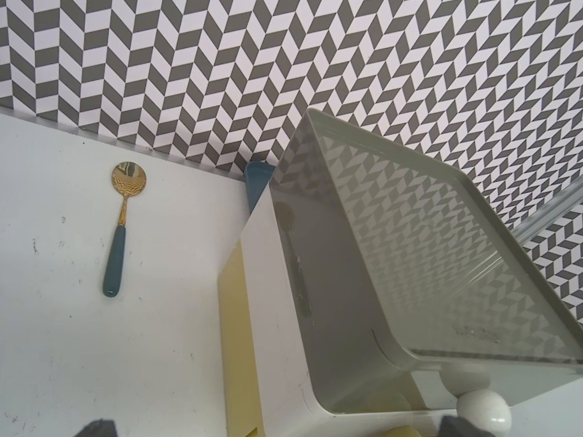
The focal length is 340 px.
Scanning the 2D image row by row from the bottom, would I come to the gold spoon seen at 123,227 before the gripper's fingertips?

No

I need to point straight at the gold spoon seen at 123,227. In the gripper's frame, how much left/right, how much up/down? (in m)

Left by 0.158 m, then down by 0.080 m

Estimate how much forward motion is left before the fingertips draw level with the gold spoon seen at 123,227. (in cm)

28.7 cm

